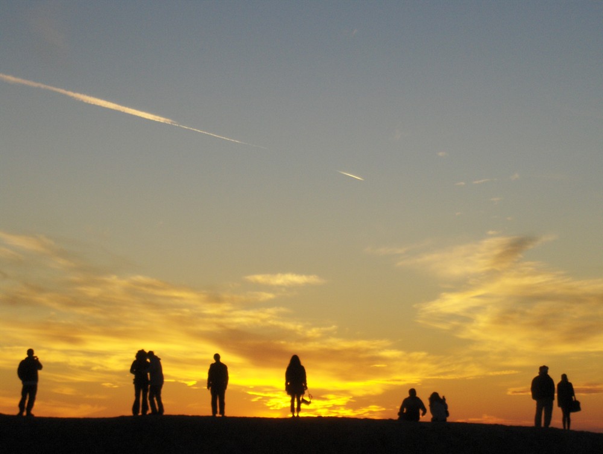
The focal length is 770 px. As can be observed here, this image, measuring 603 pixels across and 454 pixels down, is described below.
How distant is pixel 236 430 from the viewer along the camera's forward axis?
85.8ft

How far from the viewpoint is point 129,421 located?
2619 centimetres

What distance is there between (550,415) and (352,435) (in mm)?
8219

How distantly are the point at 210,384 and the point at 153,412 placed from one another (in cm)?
226

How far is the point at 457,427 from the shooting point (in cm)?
2784

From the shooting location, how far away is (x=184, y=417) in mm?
26875

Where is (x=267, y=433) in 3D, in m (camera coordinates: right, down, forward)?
(-1.16, 7.03, 26.17)

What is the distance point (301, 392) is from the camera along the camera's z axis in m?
29.0

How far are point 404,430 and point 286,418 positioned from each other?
14.1 feet

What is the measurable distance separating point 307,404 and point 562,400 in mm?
10359

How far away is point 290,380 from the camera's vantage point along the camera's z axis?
94.8 feet

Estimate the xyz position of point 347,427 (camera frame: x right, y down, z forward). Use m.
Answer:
(1.64, 7.09, 27.27)

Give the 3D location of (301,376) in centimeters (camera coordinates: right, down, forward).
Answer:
(1, 563, 2902)

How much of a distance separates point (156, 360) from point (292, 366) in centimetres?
509

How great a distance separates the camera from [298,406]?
2922 cm

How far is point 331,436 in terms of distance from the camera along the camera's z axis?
1045 inches

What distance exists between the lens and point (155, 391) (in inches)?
1090

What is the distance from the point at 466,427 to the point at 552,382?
13.1ft
